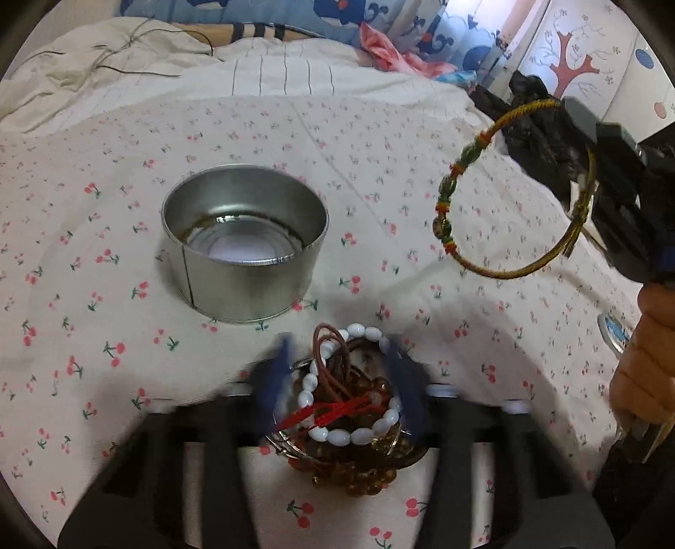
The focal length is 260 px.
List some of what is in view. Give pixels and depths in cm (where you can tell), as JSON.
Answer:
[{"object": "metal tin", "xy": [245, 249], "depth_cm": 17.3}, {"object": "cherry-print sheet", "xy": [106, 296]}, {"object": "woven bracelet", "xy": [506, 190]}]

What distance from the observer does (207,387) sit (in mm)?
114

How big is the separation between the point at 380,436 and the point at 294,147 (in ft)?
0.953

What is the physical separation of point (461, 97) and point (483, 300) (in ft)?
2.949

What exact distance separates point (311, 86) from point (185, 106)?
0.959ft

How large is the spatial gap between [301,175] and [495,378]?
0.251 m

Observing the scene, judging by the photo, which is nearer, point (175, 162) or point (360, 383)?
point (360, 383)

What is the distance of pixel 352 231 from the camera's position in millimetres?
213

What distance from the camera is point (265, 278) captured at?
124 millimetres

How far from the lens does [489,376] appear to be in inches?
6.28

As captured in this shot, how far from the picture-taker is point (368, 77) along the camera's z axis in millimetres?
524

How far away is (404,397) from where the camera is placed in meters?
0.080

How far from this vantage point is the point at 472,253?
0.244 m

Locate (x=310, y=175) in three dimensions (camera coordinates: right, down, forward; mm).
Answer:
(-25, -101, 250)

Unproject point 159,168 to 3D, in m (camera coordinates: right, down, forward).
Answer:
(-0.172, -0.104, 0.195)

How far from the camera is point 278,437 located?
0.107 meters

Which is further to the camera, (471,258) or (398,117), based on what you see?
(398,117)

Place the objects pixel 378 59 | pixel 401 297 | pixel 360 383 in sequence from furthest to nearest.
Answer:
pixel 378 59
pixel 401 297
pixel 360 383
